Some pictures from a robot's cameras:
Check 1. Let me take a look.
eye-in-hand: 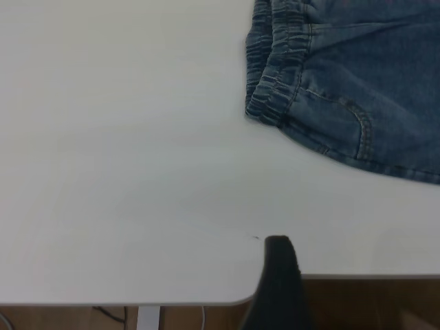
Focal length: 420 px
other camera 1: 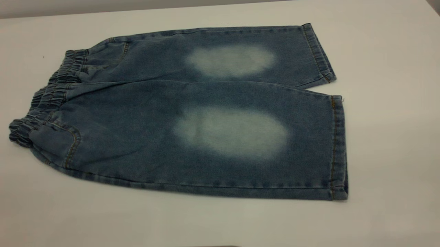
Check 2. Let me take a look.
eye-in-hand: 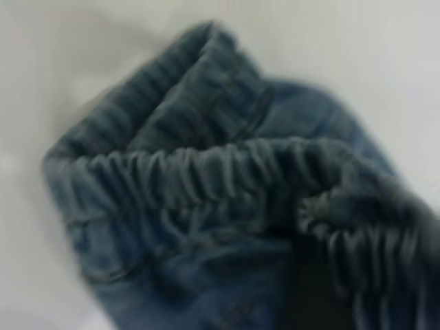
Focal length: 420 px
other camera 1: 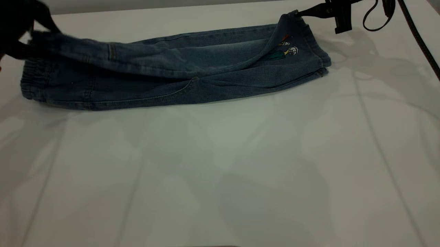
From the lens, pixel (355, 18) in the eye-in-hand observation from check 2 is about 23.8 centimeters away.
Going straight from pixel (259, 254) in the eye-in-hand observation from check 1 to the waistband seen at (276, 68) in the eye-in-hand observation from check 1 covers 21.0 centimeters.
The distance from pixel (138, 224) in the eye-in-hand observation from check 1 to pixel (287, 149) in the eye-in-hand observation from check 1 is 17.8 centimeters.
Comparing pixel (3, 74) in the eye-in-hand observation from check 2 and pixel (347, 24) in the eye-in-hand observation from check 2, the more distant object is pixel (347, 24) in the eye-in-hand observation from check 2.
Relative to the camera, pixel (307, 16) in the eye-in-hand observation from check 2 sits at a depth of 21.8 centimeters.
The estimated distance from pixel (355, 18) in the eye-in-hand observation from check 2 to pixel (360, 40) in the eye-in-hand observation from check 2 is 1.2 centimeters.
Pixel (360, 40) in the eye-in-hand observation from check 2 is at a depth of 24.1 centimeters.
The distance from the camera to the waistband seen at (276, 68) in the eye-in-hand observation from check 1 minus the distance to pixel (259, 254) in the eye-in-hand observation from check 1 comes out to 7.3 centimeters.
